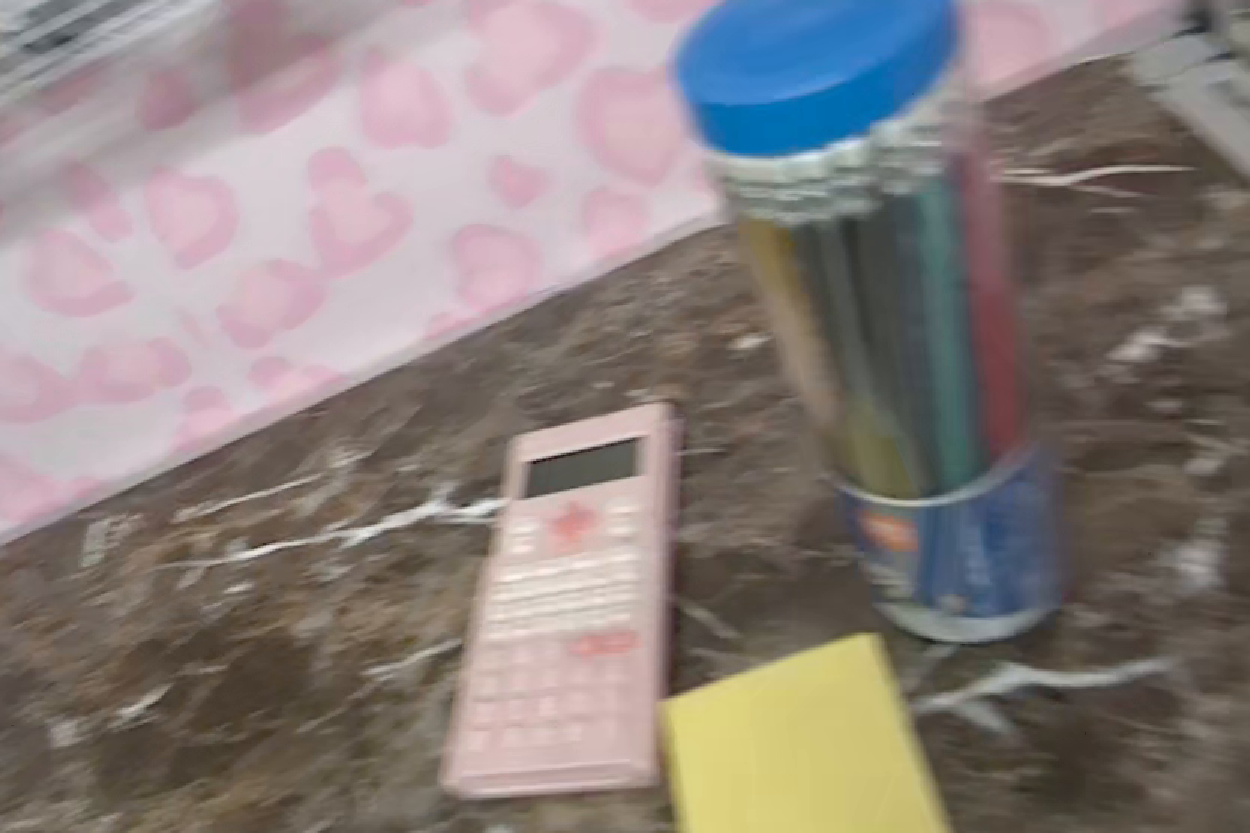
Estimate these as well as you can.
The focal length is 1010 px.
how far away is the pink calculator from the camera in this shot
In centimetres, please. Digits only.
37.8
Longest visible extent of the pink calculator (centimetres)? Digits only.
15.7
